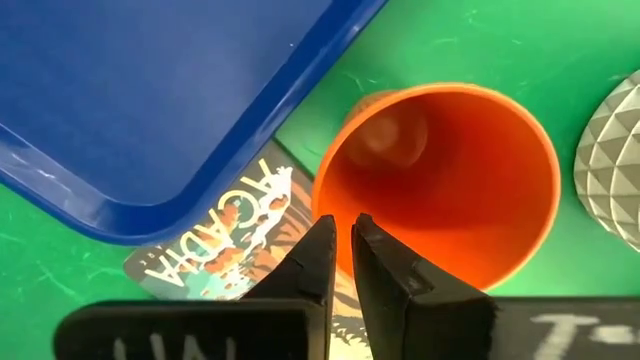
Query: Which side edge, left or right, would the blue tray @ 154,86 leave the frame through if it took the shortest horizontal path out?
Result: left
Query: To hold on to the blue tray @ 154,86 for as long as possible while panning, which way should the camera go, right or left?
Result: left
